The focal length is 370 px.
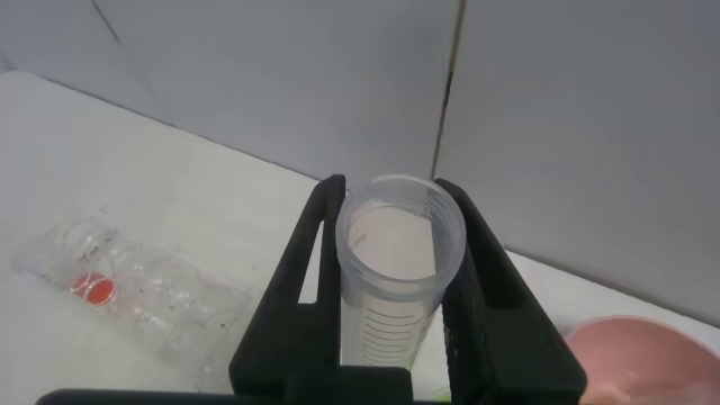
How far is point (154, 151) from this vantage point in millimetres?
543

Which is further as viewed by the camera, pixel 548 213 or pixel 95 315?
pixel 95 315

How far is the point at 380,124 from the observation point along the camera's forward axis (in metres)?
0.345

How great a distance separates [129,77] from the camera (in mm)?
494

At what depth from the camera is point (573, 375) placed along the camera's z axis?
0.210 feet

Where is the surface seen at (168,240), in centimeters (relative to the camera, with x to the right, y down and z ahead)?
(-23.3, 4.2, 44.9)

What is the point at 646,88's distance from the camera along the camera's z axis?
0.704 ft

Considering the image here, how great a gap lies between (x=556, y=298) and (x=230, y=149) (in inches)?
17.83

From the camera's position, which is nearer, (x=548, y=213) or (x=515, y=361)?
(x=515, y=361)

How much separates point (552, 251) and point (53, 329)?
554 mm

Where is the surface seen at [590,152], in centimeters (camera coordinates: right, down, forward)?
(17.1, -4.0, 26.7)

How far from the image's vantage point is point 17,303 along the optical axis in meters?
0.428

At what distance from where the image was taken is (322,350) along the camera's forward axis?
2.67 inches

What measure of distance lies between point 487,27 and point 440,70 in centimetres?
4.7

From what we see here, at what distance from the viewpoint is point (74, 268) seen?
44.8cm

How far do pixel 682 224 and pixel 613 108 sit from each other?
0.126m

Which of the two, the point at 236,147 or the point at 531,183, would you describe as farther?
the point at 236,147
